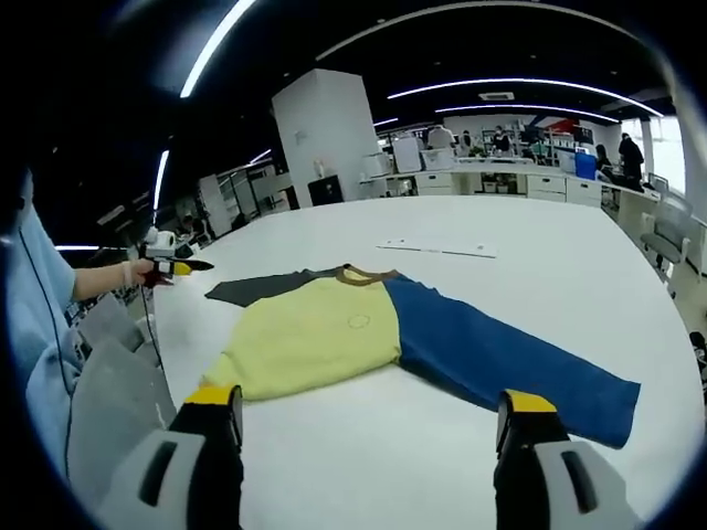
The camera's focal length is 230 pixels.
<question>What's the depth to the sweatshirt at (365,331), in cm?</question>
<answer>~31.3 cm</answer>
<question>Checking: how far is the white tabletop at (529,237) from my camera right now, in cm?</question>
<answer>~46.1 cm</answer>
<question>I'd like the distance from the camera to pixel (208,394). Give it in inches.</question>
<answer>~3.1 in</answer>
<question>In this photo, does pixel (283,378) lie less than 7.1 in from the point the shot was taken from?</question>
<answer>No</answer>
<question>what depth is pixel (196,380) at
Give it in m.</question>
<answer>~0.286 m</answer>
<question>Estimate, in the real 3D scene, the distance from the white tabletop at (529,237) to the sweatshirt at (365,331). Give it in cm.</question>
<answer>~46.1 cm</answer>
